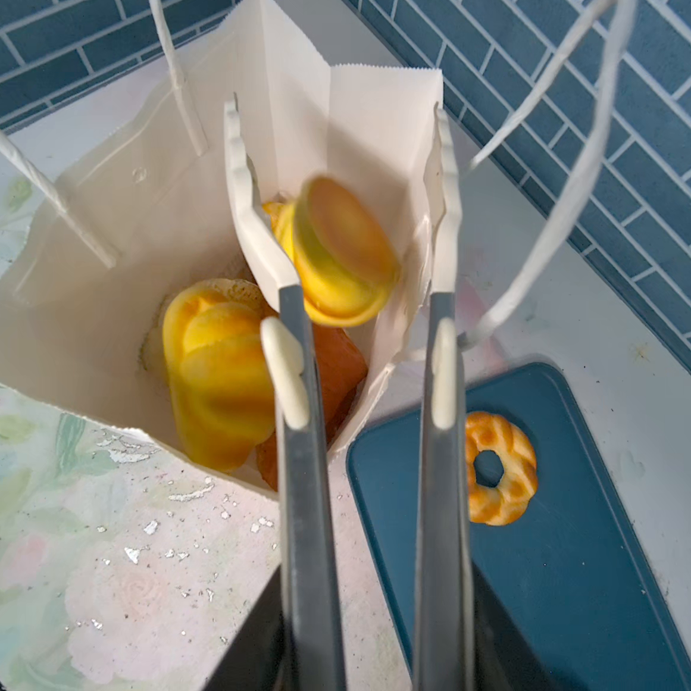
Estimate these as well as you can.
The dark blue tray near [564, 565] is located 41.3 cm from the end effector's fingertips.
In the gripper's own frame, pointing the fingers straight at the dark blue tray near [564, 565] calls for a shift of 20.5 cm to the right and 28.7 cm down.
